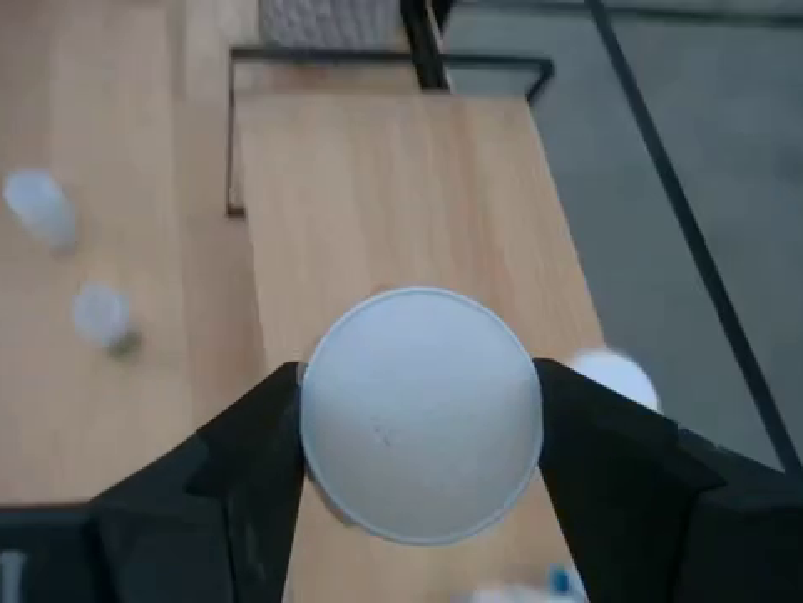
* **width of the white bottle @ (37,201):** 0.034 metres.
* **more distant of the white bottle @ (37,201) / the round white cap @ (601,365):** The white bottle.
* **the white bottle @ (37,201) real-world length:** 0.070 metres.
